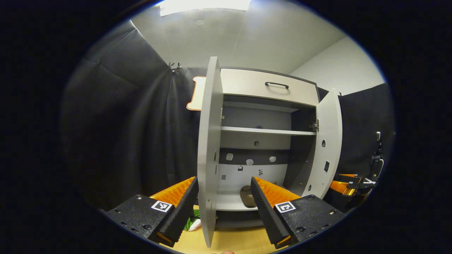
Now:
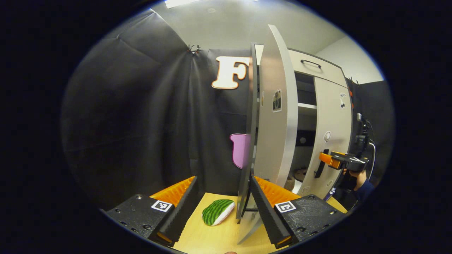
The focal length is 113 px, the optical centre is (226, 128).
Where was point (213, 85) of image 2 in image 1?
[188, 107]
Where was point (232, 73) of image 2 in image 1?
hidden
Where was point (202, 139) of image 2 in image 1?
[178, 156]
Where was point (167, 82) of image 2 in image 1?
[145, 104]
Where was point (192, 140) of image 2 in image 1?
[169, 156]
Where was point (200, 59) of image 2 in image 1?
[179, 78]
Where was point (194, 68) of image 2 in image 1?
[173, 87]
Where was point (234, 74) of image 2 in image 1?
hidden
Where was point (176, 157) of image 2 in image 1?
[154, 172]
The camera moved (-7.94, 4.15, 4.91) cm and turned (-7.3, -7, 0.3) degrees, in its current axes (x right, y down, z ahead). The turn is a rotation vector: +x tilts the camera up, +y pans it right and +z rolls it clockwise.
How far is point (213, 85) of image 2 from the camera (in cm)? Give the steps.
Match in image 1: (188, 107)
Lens distortion: too large to triangulate
Depth ≈ 61.7 cm
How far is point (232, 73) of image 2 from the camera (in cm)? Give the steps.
Match in image 1: hidden, so can't triangulate
Depth ≈ 59.5 cm
